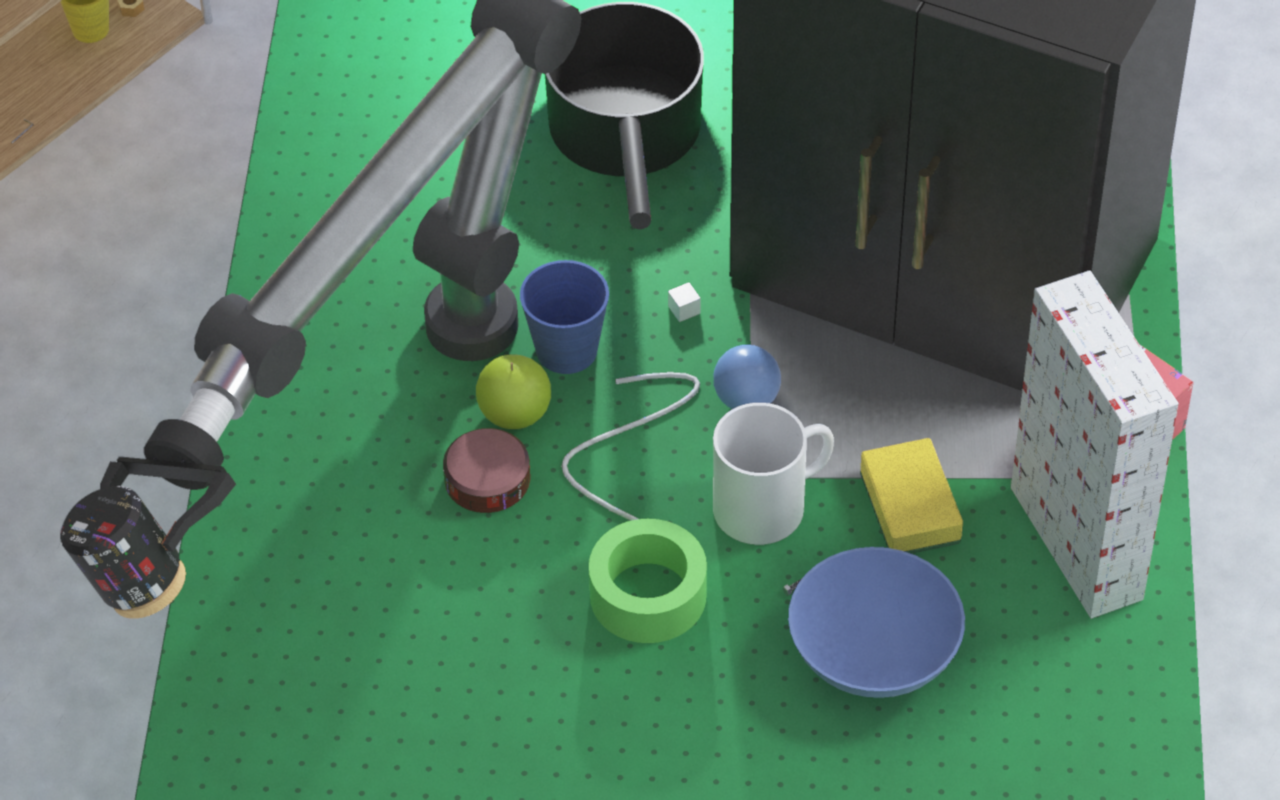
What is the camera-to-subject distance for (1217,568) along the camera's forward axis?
408.4cm

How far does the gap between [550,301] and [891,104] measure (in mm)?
452

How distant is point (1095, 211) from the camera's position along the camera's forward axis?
3200 mm

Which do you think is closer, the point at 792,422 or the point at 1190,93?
the point at 792,422

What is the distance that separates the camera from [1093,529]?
3.164 metres

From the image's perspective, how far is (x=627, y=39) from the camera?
12.093 feet

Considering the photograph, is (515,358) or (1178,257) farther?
(1178,257)

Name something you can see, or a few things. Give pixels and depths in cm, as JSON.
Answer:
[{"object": "pot", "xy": [628, 96], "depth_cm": 368.6}]

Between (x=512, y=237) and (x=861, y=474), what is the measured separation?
0.418m

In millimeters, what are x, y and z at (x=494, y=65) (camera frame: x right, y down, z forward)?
(-139, -319, 3239)

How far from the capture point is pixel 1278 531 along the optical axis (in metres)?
4.117

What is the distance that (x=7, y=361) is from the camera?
4.308m

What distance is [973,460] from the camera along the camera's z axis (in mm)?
3368

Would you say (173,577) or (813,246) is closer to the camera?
(173,577)

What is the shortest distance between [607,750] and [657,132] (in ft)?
2.413

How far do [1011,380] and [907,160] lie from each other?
29.0 centimetres

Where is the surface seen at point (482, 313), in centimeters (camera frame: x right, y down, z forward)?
(-15.9, -8.7, 343.2)

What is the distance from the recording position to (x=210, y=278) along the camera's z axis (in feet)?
14.411
